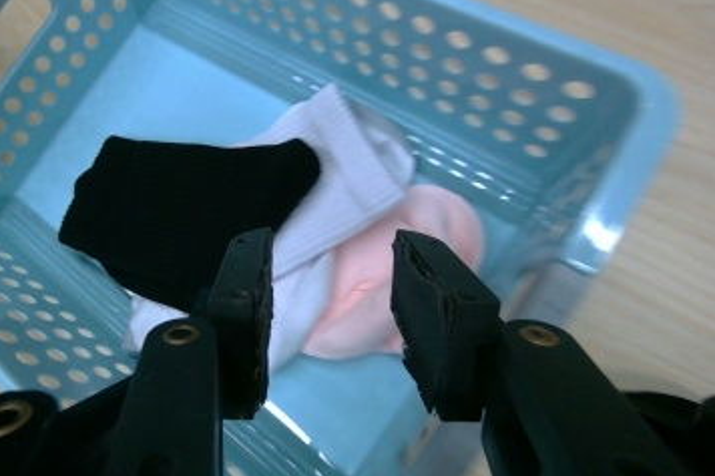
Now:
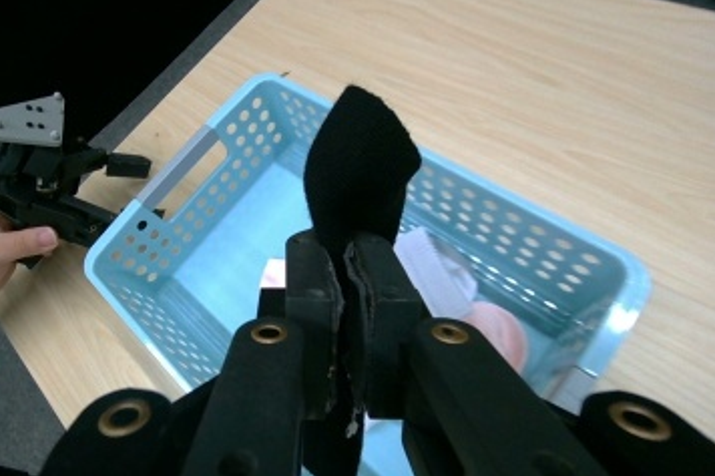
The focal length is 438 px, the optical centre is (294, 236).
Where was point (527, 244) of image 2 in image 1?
[481, 86]
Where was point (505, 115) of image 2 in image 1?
out of view
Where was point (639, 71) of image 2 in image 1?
out of view
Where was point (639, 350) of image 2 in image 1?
[632, 230]
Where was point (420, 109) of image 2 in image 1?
out of view
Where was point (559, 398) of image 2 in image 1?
[532, 313]
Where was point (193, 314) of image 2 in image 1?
[45, 243]
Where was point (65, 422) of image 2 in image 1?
out of view
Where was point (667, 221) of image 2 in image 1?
[674, 48]
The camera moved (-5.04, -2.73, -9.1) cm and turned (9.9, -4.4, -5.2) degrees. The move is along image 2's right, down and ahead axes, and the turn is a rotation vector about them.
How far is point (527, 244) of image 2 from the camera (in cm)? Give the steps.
Same point in image 1: (481, 86)
Lens distortion: small
With the camera's turn undone = (481, 86) rotated by (-9.9, 4.4, 5.2) degrees = (523, 181)
Parallax in y = 181 - 244 = -63 px
Pixels from centre = 181 - 236 = -55 px
Depth = (focal length * move down - pixels from centre * move ahead) / parallax = (438 * (-2.73) - (-55) * (-9.1)) / (-63) = (-1195.74 - 500.5) / (-63) = -1696.24 / (-63) = 26.9 cm
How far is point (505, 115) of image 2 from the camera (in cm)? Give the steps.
Same point in image 1: out of view, so can't triangulate
Depth by eye: about 36.3 cm
